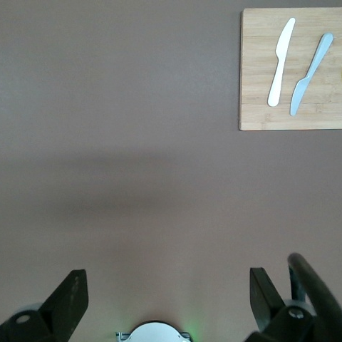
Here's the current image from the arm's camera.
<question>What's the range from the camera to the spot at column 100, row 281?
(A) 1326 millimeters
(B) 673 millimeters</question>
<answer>B</answer>
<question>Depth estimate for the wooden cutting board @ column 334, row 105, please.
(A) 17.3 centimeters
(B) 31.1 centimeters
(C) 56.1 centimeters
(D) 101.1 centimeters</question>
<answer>C</answer>
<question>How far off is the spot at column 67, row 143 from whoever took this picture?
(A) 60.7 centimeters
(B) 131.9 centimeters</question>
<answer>A</answer>
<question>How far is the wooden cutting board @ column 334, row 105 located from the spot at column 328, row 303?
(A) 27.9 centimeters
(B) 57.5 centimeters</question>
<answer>B</answer>
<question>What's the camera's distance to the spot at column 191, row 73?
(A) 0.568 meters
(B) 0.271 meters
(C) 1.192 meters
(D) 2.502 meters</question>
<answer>A</answer>
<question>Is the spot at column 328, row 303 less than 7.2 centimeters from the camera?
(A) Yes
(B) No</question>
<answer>B</answer>
